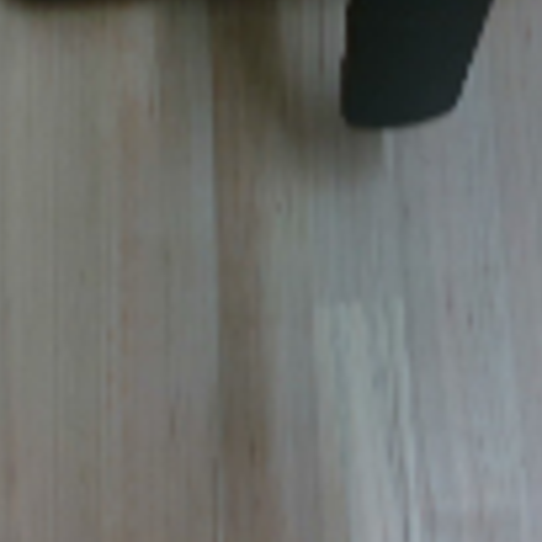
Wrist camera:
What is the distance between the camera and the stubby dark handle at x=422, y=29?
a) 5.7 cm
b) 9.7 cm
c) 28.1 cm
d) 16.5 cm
d
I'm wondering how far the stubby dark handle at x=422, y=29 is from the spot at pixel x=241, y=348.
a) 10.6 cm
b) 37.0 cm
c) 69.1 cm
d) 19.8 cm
a
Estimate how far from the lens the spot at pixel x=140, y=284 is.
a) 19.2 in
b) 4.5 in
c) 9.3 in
c
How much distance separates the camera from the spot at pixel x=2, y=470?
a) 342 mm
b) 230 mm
b
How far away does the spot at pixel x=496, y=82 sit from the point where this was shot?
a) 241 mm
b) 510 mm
a
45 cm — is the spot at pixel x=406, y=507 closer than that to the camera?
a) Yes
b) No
a
